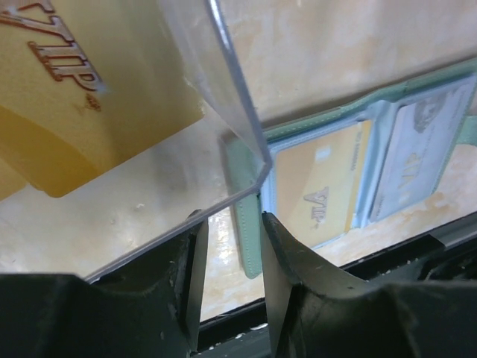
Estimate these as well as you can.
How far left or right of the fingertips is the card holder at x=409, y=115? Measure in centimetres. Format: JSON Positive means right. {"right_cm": 9.4}
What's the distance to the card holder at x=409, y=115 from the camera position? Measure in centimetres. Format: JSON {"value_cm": 17.0}
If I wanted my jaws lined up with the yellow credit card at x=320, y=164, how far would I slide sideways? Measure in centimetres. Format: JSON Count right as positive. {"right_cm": 4.5}
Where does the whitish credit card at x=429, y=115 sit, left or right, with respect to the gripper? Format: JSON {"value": "right"}
